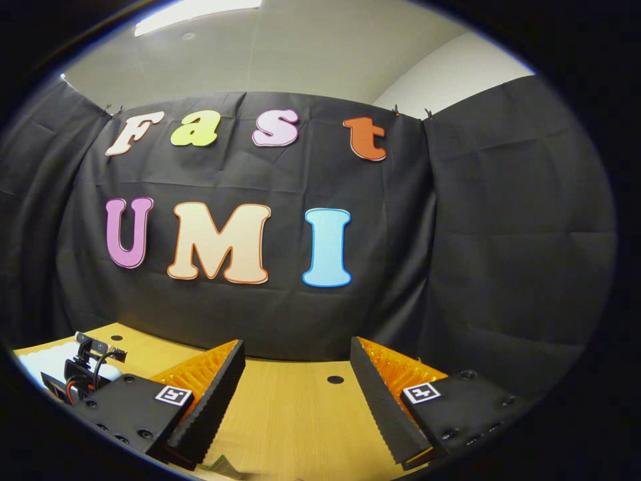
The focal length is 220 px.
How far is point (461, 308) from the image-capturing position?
639 mm

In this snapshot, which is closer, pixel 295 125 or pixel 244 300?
pixel 244 300

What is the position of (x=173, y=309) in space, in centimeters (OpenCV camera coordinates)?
(-52.7, 28.6, 60.0)

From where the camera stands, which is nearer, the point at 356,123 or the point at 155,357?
the point at 155,357

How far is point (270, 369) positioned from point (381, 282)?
55.3 cm

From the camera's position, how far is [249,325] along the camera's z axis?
2.176ft

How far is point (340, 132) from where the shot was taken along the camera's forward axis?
0.821m

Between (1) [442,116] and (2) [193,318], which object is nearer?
(2) [193,318]

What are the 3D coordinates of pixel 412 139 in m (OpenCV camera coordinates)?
(0.474, -0.570, 0.880)

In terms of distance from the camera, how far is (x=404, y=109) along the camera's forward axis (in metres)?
1.324

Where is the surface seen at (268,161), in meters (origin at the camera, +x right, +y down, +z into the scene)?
(-0.195, -0.348, 0.750)

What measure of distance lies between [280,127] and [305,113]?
15.5 centimetres

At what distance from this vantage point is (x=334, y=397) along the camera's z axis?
19.00 inches

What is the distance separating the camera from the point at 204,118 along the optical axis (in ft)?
2.341

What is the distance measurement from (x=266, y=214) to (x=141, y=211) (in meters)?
0.493

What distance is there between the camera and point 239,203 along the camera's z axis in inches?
27.64

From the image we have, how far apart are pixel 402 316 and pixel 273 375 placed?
57.7cm

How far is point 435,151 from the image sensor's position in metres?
0.851

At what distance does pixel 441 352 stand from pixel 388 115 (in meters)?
1.269

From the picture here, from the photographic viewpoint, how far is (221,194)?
690mm

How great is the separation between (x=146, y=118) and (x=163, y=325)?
1.158 metres
